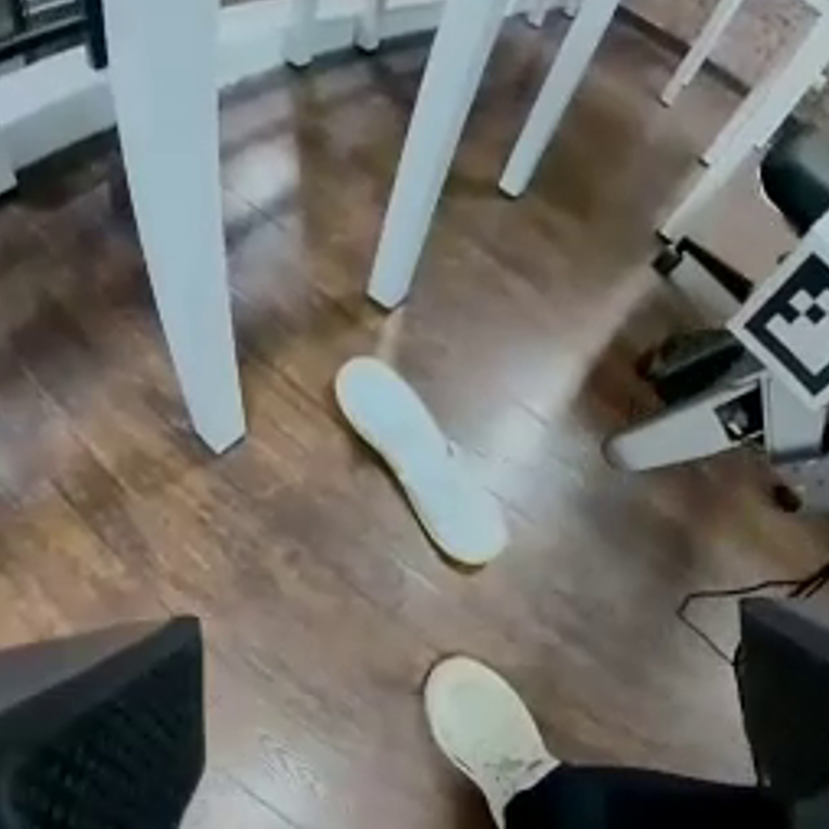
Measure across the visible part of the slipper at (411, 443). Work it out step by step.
Physical size ≈ 37.9 cm
Edges: (352, 361), (495, 559)
Size in the image = √((495 − 352)² + (559 − 361)²) = 244 px
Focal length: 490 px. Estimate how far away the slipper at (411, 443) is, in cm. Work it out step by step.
Distance = focal length × physical size ÷ size in the image = 490 × 37.9 ÷ 244 = 76.1 cm
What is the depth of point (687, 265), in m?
1.331
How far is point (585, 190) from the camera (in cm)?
137.3
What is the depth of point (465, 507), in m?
0.737
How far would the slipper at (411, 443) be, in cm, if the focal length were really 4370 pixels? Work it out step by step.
Distance = focal length × physical size ÷ size in the image = 4370 × 37.9 ÷ 244 = 678.8 cm
